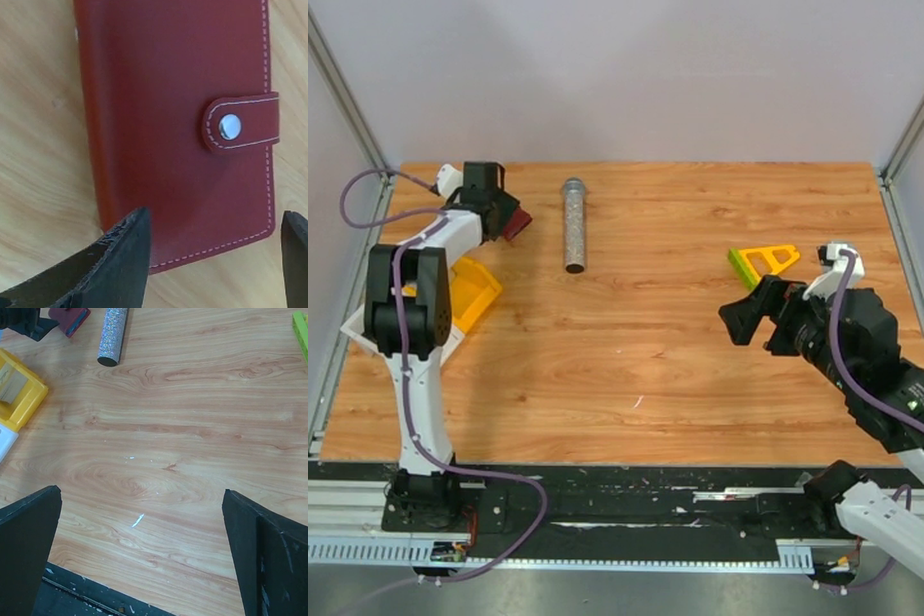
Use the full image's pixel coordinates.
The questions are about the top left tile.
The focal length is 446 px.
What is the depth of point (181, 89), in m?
0.162
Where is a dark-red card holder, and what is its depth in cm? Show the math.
Location: (170, 114)
Opposite edges: (88, 131), (278, 109)
Size in pixels = sqrt((278 - 88)^2 + (131 - 109)^2) = 191 px
Real size: about 7.6 cm
Distance = focal length * real size / size in pixels = 446 * 7.6 / 191 = 17.7 cm
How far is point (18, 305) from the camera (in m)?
0.073
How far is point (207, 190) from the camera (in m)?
0.175
